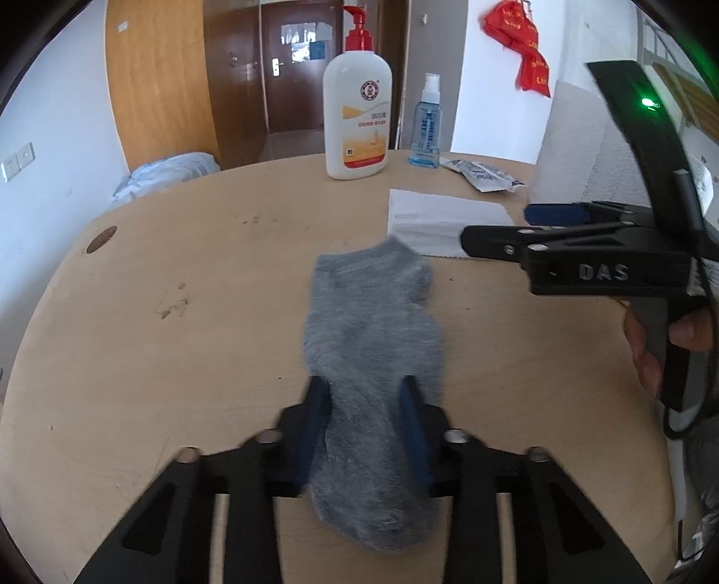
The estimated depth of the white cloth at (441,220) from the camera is 0.210 m.
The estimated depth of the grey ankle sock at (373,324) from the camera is 0.150 m.
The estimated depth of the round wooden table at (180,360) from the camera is 0.135 m.
